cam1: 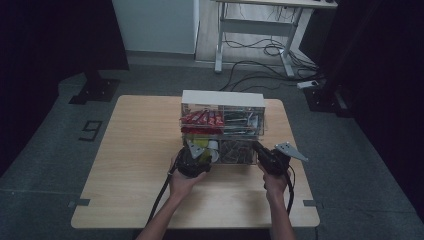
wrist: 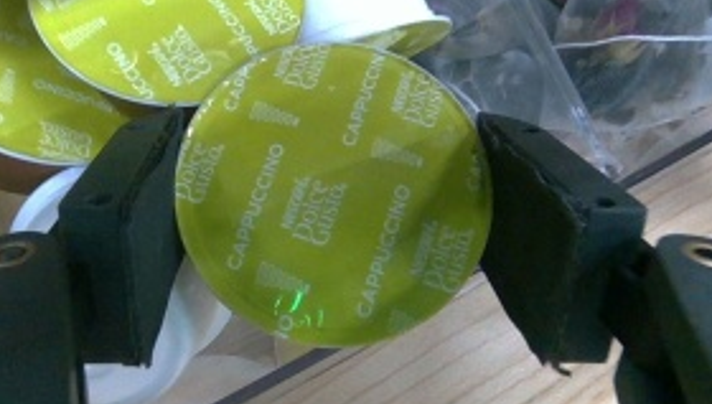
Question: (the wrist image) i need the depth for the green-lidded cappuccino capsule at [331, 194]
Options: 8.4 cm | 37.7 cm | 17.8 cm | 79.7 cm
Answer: 8.4 cm

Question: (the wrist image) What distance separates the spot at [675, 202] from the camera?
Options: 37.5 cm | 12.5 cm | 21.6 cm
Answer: 21.6 cm

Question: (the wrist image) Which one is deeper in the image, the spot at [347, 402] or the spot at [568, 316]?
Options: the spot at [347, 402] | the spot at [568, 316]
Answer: the spot at [347, 402]

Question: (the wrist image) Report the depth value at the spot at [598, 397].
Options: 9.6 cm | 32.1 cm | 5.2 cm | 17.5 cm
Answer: 17.5 cm

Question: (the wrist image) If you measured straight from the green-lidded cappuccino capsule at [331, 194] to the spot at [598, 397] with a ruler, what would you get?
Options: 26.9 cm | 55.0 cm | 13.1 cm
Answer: 13.1 cm

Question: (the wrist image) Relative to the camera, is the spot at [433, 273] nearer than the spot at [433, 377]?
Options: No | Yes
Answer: Yes

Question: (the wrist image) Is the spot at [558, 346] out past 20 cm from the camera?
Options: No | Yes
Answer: No

